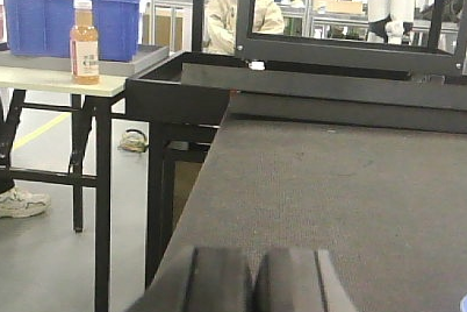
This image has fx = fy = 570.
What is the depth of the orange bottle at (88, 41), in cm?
124.2
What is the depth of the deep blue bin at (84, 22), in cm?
142.7
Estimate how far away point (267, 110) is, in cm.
100.8
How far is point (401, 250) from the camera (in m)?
0.55
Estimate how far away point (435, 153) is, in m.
0.87
